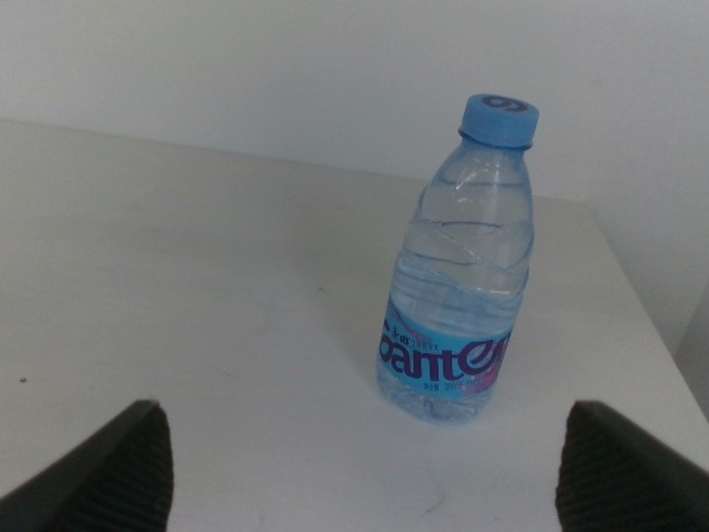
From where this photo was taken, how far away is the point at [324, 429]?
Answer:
From the lens, the point at [324, 429] is about 33.5 cm away.
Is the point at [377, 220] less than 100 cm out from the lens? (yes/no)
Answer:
Yes.
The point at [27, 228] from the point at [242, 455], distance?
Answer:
A straight line from the point at [27, 228] to the point at [242, 455] would be 25.9 cm long.
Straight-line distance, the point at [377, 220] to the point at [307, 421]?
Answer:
The distance of the point at [377, 220] from the point at [307, 421] is about 25.2 cm.
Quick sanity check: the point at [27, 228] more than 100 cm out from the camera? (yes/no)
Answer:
No.
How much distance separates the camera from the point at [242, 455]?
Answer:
The estimated depth of the point at [242, 455] from the camera is 31.0 cm.
